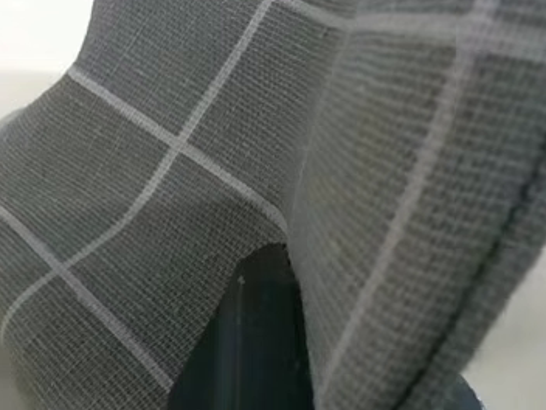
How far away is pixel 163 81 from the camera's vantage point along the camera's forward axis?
0.386 ft

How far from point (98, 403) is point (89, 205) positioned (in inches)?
1.61

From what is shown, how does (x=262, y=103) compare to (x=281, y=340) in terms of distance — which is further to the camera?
(x=262, y=103)

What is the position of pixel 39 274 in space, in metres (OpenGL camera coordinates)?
(-0.043, -0.013, -0.112)

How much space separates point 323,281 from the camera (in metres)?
0.063

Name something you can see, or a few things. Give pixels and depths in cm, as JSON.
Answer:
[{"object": "grey grid fabric", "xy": [227, 165], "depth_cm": 10.8}]

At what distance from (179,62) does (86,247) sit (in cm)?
3.9

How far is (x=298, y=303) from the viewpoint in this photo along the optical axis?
68 millimetres

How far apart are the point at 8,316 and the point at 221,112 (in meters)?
0.054

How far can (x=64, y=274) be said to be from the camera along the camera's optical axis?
0.110 m

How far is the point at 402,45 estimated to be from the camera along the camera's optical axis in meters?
0.062

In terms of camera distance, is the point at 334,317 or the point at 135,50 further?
the point at 135,50

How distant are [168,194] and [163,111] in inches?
0.66

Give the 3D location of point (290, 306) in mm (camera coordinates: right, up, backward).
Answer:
(2, -11, -68)

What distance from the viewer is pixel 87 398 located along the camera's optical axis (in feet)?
0.300

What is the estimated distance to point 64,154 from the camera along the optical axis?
125 mm

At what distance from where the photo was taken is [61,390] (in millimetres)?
94

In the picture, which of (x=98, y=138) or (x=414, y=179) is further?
(x=98, y=138)
